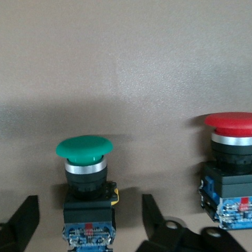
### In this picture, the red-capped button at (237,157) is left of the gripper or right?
Right.

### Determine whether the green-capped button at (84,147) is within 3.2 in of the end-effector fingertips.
Yes.

